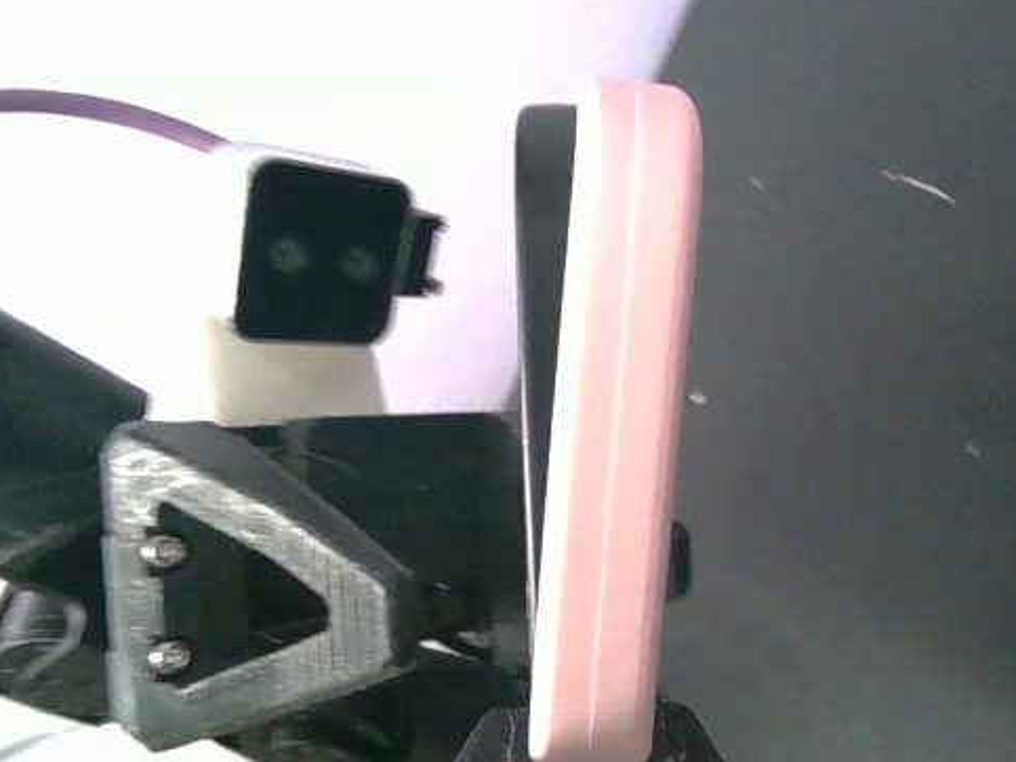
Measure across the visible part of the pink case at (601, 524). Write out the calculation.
Physical size ≈ 1.1 cm
Opposite edges: (546, 520), (668, 530)
Size in the image = √((668 - 546)² + (530 - 520)²) = 122 px
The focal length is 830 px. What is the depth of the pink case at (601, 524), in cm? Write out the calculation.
Distance from the camera = focal length · physical size / size in the image = 830 · 1.1 / 122 = 7.5 cm
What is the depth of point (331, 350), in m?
0.21
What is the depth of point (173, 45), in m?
0.55
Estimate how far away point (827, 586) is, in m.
0.28
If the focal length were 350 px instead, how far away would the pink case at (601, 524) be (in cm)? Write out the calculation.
Distance from the camera = focal length · physical size / size in the image = 350 · 1.1 / 122 = 3.2 cm
